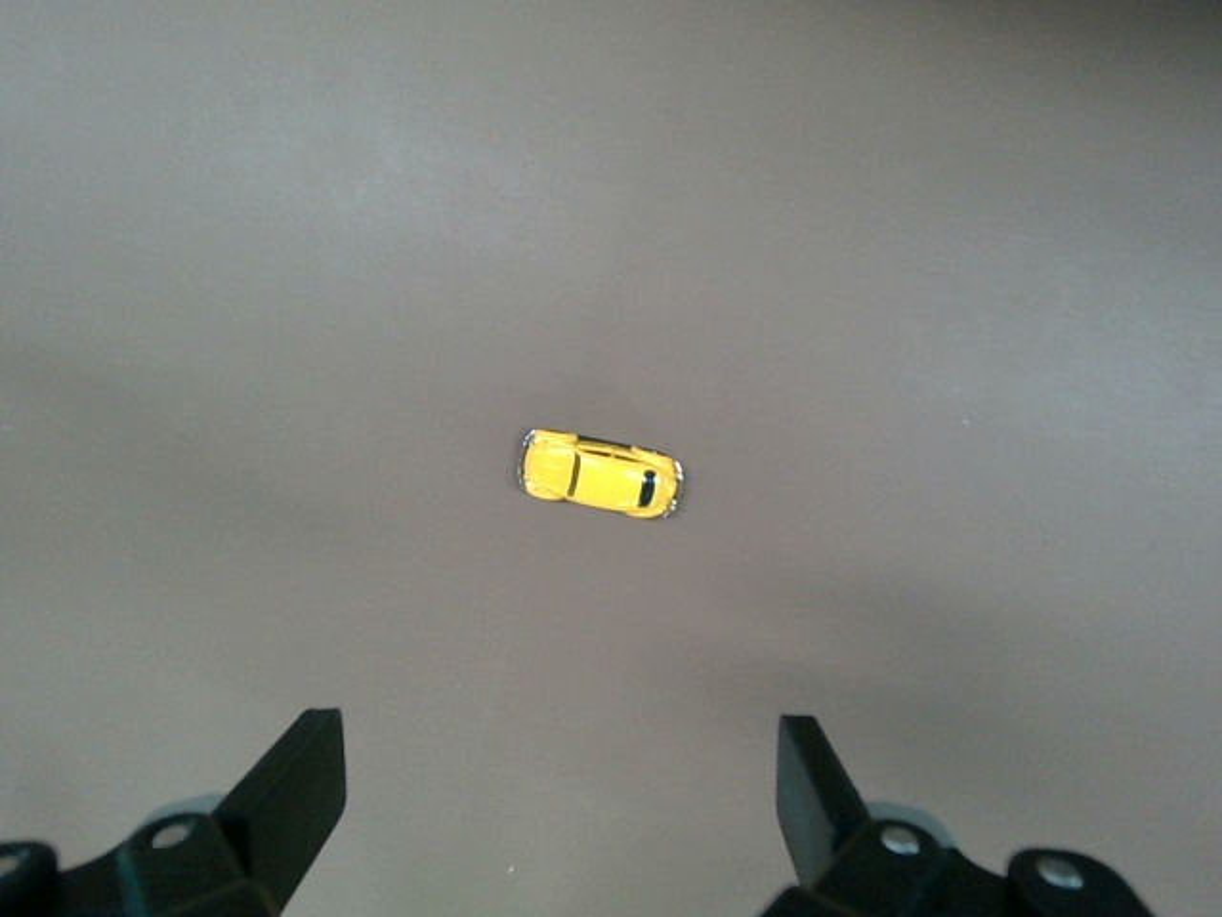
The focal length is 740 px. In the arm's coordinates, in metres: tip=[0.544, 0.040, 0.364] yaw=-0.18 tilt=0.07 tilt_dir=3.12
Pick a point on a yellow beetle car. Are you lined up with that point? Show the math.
Yellow beetle car: pixel (634, 482)
Where the gripper would land: (628, 488)
Offset right in the image ≈ 0.004 m
Offset up in the image ≈ 0.004 m
Image right, in the arm's axes = (cos(yaw), sin(yaw)) = (cos(-0.18), sin(-0.18)) = (0.984, -0.179)
Image up, in the arm's axes = (-sin(yaw), cos(yaw)) = (0.179, 0.984)
Move = offset right × image right + offset up × image up = 0.004 × (0.984, -0.179) + 0.004 × (0.179, 0.984) = (0.005, 0.003) m
Target = tip + move = (0.544, 0.040) + (0.005, 0.003) = (0.549, 0.043) m
Distance to move = √(0.005² + 0.003²) = 0.006 m
Lined up (within 0.02 m)? 0.006 < 0.02, so yes
